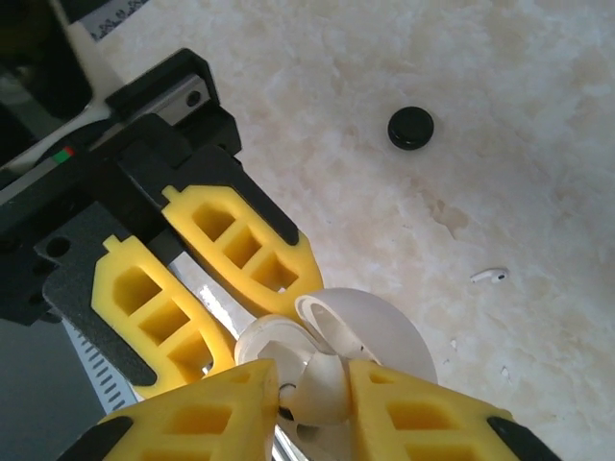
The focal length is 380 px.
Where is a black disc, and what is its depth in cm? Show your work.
Pixel: (411, 127)
Opposite edges: (387, 128), (433, 128)
Apparent size = 433 - 387 = 46 px
Real size ≈ 4.9 cm
Distance = focal length * real size / apparent size = 380 * 4.9 / 46 = 40.5 cm
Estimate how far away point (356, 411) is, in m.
0.07
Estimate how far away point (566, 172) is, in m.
0.38
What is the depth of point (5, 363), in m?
0.47
